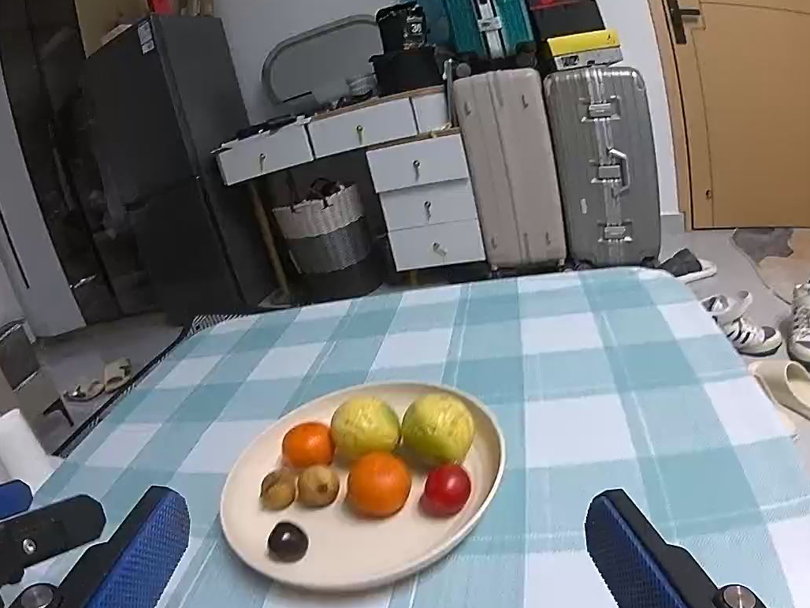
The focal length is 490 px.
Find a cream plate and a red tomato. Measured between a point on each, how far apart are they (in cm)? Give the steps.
Cream plate: at (354, 554), depth ≈ 28.1 cm
Red tomato: at (445, 494), depth ≈ 28.1 cm
Gap across the image ≈ 6.8 cm
Depth gap = 28.1 − 28.1 = 0.0 cm
Straight-line distance = √(gap across the image² + depth gap²) = √(6.8² + 0.0²) = 6.8 cm
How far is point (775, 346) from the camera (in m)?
0.97
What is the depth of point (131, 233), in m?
2.26
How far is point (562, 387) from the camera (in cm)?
38.3
